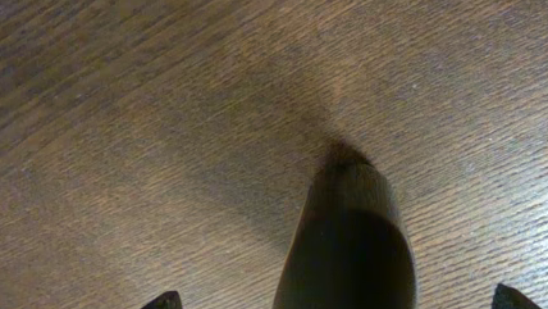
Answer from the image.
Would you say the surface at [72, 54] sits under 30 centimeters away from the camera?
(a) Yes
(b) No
a
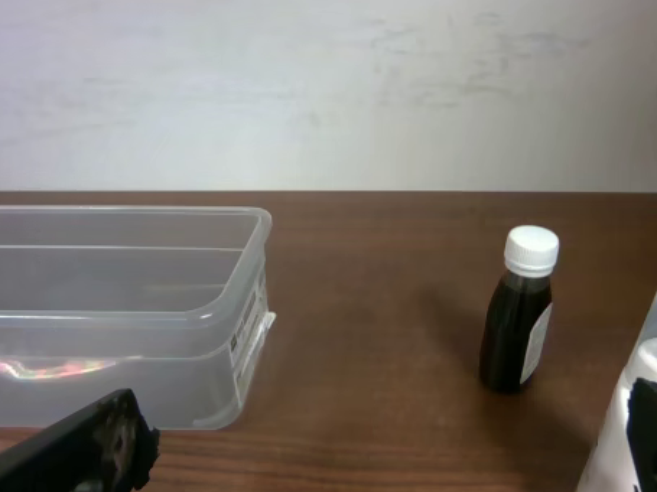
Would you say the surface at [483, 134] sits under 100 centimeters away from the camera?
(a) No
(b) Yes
b
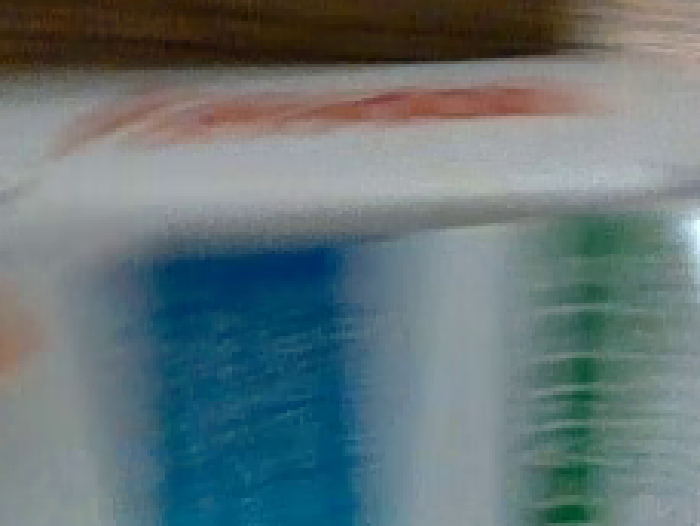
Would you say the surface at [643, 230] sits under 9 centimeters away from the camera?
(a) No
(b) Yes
b
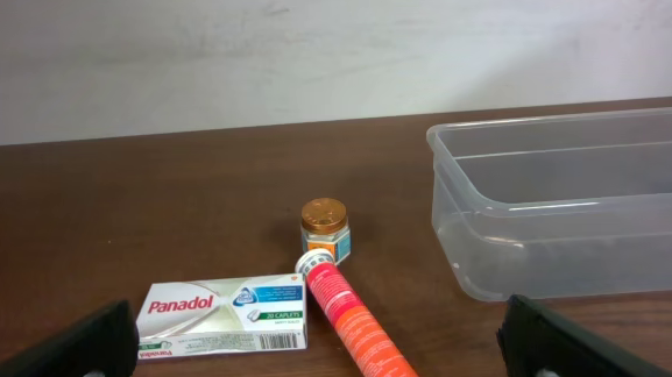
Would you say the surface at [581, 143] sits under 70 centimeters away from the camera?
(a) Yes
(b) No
a
